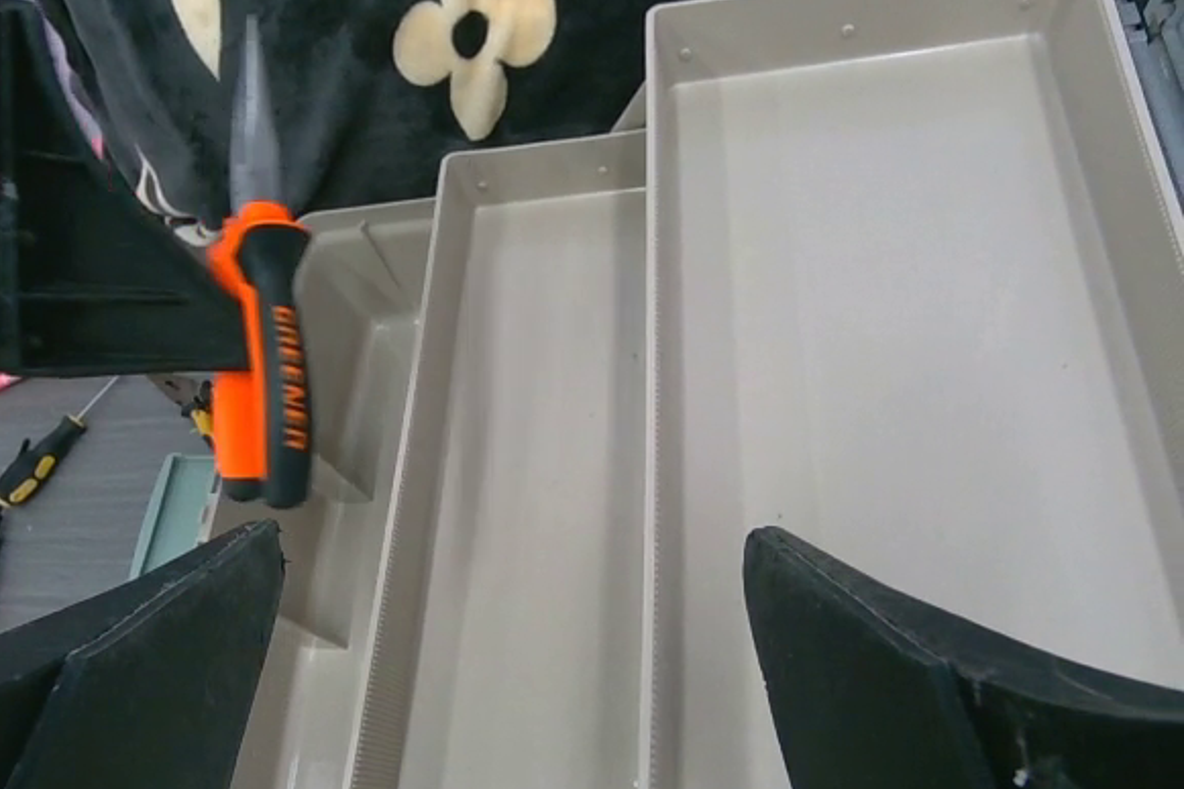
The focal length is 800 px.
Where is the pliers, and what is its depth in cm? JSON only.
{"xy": [261, 404], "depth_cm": 24.8}
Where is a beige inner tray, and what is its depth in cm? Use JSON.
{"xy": [920, 284], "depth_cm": 30.1}
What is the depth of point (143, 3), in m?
0.49
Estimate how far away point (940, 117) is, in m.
0.33
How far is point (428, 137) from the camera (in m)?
0.51
